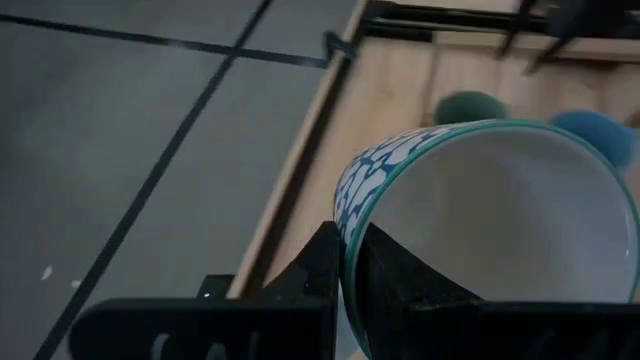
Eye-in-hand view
camera depth of the point at (112, 18): 7 feet
the point at (169, 160) range from camera: 5 feet
spatial distance the point at (79, 138) to the point at (112, 18): 4 feet
